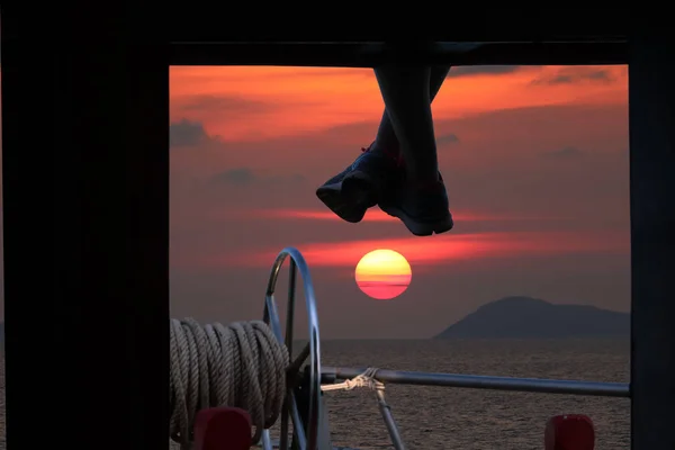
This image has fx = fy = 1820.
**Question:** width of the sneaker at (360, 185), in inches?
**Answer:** The sneaker at (360, 185): about 4.5 in.

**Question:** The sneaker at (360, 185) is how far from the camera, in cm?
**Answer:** That's 449.1 cm.

